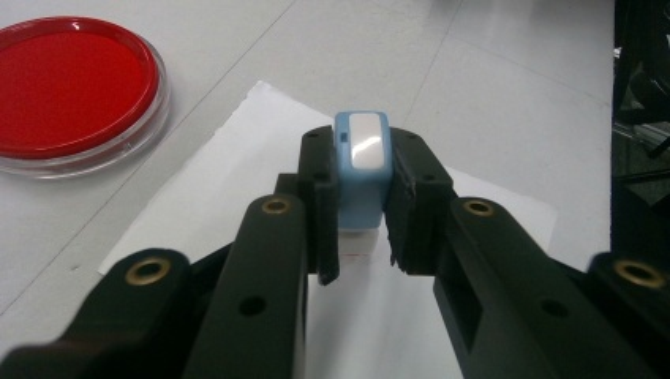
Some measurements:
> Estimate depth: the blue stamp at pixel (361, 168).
I'd say 9.7 centimeters.
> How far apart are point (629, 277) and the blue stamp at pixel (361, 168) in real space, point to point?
I get 6.2 centimeters.
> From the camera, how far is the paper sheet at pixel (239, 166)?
Approximately 14.7 centimeters.
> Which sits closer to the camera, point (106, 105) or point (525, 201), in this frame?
Should be point (106, 105).
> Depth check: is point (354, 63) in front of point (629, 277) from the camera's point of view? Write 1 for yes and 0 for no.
0
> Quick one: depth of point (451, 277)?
The camera is 8.1 centimeters from point (451, 277).
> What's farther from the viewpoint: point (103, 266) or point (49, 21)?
I think point (49, 21).
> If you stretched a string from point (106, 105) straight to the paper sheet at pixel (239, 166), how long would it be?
Around 5.8 centimeters.
